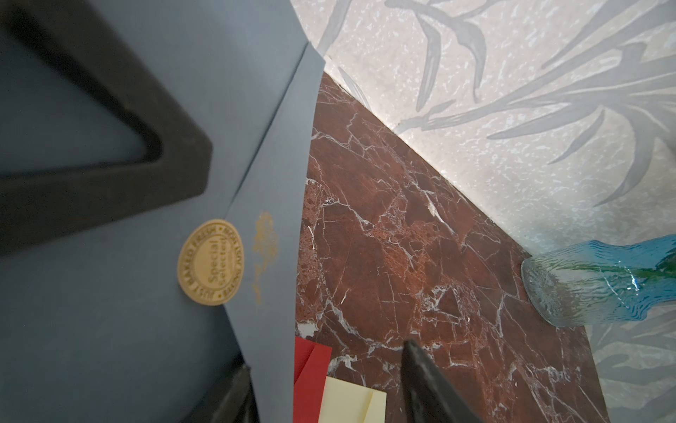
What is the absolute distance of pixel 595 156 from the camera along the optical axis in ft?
1.322

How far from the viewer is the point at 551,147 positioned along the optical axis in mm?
418

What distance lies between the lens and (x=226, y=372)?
0.247 feet

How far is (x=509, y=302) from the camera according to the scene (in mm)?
411

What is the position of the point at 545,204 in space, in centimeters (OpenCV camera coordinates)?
(44.0, -1.7, 48.5)

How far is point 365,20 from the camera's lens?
397 mm

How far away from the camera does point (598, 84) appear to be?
34.7 centimetres

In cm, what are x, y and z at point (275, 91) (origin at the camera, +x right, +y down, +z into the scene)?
(-2.3, -4.8, 10.0)

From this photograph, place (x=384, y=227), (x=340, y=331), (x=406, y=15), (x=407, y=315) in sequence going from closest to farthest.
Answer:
1. (x=340, y=331)
2. (x=407, y=315)
3. (x=384, y=227)
4. (x=406, y=15)

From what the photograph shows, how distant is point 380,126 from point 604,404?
0.614 meters

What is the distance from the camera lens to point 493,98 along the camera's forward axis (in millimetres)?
403

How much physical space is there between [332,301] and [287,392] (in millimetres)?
157

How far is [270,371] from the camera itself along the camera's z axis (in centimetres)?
9.1

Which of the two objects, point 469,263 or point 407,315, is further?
point 469,263

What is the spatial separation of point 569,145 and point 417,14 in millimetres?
331

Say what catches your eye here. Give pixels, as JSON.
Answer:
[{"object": "grey envelope", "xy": [109, 329]}, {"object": "gold seal", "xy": [211, 262]}]

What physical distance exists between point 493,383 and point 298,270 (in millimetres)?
304
